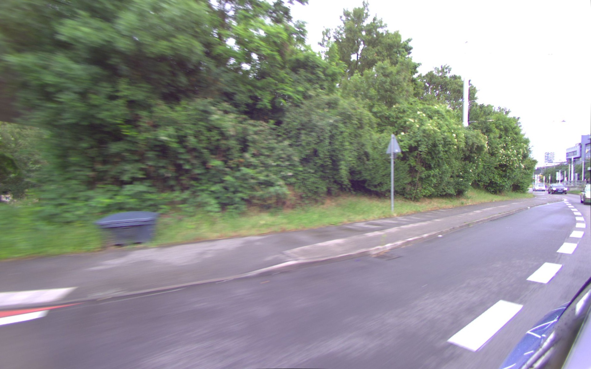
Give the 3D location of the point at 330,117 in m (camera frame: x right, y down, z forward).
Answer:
(1.35, -2.12, 10.68)

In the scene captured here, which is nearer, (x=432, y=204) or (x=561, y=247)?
(x=561, y=247)

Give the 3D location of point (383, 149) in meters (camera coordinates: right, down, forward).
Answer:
(4.09, -1.33, 13.61)

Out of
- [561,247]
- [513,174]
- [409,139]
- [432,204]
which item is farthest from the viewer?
[513,174]

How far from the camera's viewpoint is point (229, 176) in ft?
31.7

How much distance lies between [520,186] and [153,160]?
1419 inches

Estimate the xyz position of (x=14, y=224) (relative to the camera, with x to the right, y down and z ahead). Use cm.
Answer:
(-654, 99, 721)

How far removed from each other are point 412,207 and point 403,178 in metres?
1.63

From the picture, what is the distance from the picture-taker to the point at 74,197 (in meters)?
8.73

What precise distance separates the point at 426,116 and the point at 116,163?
13.4 meters

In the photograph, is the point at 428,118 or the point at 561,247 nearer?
the point at 561,247

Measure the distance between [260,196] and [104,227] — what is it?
179 inches

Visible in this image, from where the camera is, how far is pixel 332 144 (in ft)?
36.0

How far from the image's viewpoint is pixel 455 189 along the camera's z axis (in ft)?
62.2

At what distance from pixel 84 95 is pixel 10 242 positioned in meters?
3.55

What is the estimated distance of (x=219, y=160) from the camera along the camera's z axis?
30.8 ft

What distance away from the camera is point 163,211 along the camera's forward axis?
328 inches

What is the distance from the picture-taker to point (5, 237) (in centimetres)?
650

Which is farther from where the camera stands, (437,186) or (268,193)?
(437,186)

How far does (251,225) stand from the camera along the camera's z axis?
8392mm

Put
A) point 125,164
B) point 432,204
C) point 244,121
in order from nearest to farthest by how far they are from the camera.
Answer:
1. point 125,164
2. point 244,121
3. point 432,204

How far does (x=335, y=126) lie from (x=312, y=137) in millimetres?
903

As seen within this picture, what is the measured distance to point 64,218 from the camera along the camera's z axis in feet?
25.6
